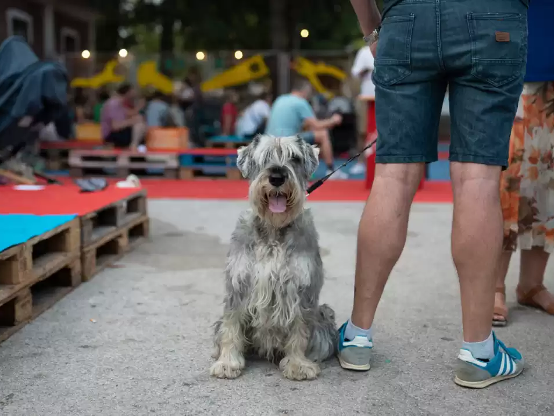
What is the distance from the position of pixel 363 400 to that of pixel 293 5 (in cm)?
2093

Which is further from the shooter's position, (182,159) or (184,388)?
(182,159)

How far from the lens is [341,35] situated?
982 inches

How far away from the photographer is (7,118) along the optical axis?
18.9 ft

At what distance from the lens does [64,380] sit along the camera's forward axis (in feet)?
8.49

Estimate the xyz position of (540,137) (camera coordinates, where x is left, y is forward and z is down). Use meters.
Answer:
(-1.34, 3.33, -0.36)

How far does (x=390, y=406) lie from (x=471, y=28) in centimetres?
138

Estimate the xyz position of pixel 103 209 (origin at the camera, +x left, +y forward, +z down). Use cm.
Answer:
(121, 456, 1)

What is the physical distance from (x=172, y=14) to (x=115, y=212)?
2104 centimetres

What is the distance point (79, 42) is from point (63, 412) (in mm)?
21313

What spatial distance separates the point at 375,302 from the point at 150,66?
1337cm

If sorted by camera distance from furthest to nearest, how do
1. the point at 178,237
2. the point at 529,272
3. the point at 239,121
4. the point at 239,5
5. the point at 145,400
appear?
the point at 239,5, the point at 239,121, the point at 178,237, the point at 529,272, the point at 145,400

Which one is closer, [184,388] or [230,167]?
[184,388]

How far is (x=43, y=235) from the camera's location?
11.3ft

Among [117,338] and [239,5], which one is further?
[239,5]

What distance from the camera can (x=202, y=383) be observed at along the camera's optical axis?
2564 millimetres

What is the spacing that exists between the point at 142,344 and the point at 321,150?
9.11 m

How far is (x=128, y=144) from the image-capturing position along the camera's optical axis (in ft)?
38.6

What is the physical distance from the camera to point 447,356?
2.86 meters

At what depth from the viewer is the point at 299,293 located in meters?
2.62

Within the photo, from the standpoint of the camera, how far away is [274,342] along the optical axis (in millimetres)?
2729

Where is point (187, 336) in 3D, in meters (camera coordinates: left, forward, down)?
(0.43, 3.13, 0.61)

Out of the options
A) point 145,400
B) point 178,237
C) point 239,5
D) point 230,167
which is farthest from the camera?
point 239,5
